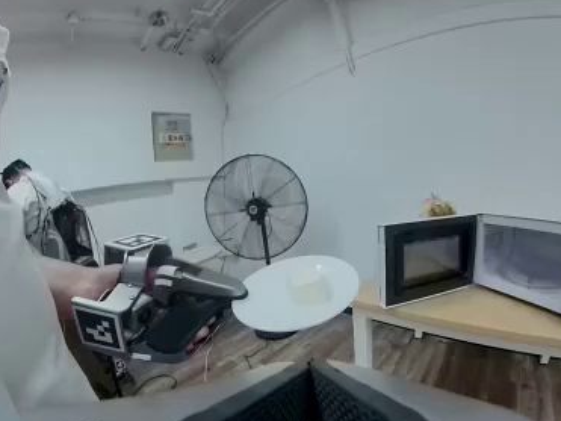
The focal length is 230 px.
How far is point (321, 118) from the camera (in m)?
1.720
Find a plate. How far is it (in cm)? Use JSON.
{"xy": [298, 290], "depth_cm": 24.4}
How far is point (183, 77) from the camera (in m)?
2.119
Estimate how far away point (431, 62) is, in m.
1.114
